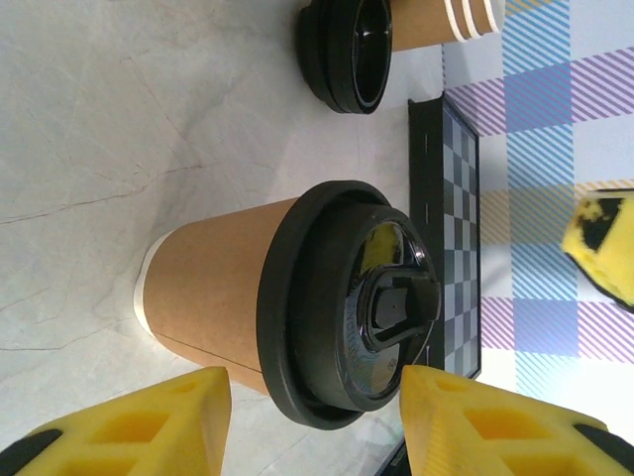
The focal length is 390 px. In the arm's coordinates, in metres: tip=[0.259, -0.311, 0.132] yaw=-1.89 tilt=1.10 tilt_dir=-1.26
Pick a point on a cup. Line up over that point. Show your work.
Cup: pixel (309, 293)
Spot straight below the gripper: (74, 345)
Error right in the picture ~ 0.014 m
Error up in the picture ~ 0.021 m
Picture right, in the arm's axes = (cos(yaw), sin(yaw)) = (cos(-1.89), sin(-1.89)) = (-0.314, -0.949)
Picture up, in the arm's axes = (-sin(yaw), cos(yaw)) = (0.949, -0.314)
Move = error right * picture right + error up * picture up = 0.014 * (-0.314, -0.949) + 0.021 * (0.949, -0.314) = (0.016, -0.020) m
Goal = tip + move = (0.259, -0.311) + (0.016, -0.020) = (0.275, -0.331) m
Distance to move = sqrt(0.016**2 + (-0.020)**2) = 0.026 m
Lined up to begin with (within 0.02 m)? 0.026 >= 0.02, so no
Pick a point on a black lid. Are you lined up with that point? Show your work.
Black lid: pixel (349, 297)
Spot straight below the gripper: (74, 345)
Error right in the picture ~ 0.025 m
Error up in the picture ~ 0.020 m
Picture right, in the arm's axes = (cos(yaw), sin(yaw)) = (cos(-1.89), sin(-1.89)) = (-0.314, -0.949)
Picture up, in the arm's axes = (-sin(yaw), cos(yaw)) = (0.949, -0.314)
Move = error right * picture right + error up * picture up = 0.025 * (-0.314, -0.949) + 0.020 * (0.949, -0.314) = (0.011, -0.030) m
Goal = tip + move = (0.259, -0.311) + (0.011, -0.030) = (0.270, -0.341) m
Distance to move = sqrt(0.011**2 + (-0.030)**2) = 0.032 m
Lined up (within 0.02 m)? 0.032 >= 0.02, so no
